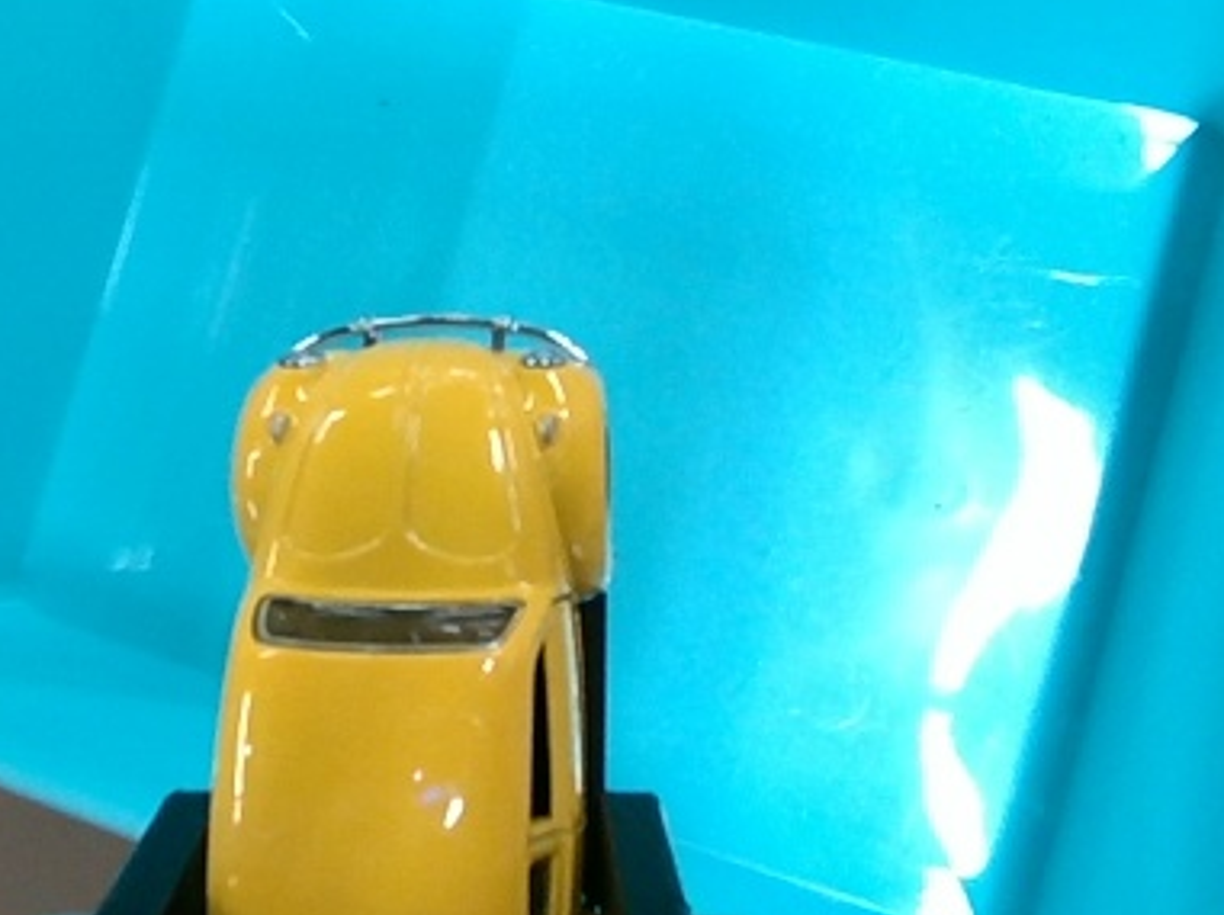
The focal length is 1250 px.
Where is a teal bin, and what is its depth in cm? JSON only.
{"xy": [975, 191], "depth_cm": 31.1}
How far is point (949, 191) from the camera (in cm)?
31.3
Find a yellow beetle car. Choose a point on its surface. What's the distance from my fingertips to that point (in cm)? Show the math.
Where the fingertips would meet: at (410, 860), depth: about 16.4 cm
Yellow beetle car: at (396, 833), depth: about 12.4 cm
Ahead = object depth - fingertip depth = 12.4 - 16.4 = -4.0 cm
Right of the fingertips: about 0.1 cm
Down from the fingertips: about -1.8 cm
Distance = sqrt(ahead^2 + right^2 + down^2) = sqrt((-4.0)^2 + 0.1^2 + (-1.8)^2) = 4.4 cm
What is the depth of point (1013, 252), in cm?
30.7
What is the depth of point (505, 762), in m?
0.127
